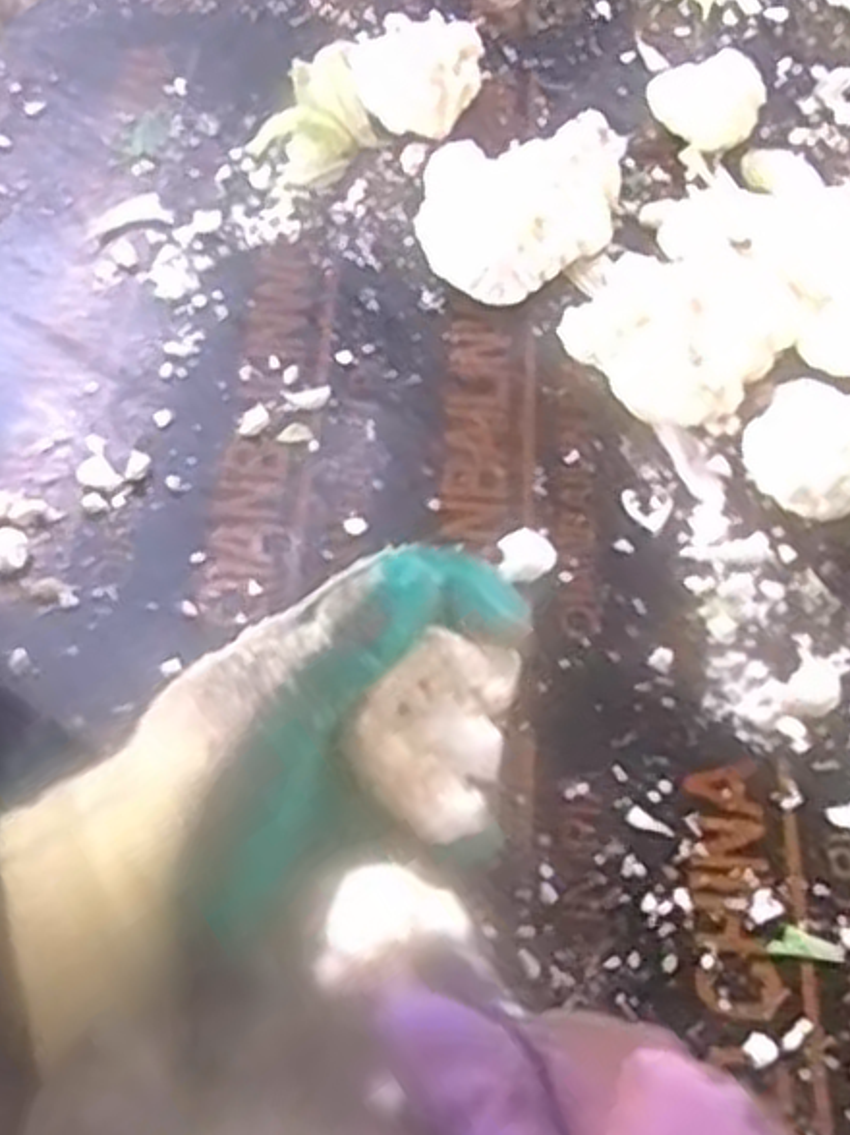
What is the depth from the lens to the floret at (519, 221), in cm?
65.6
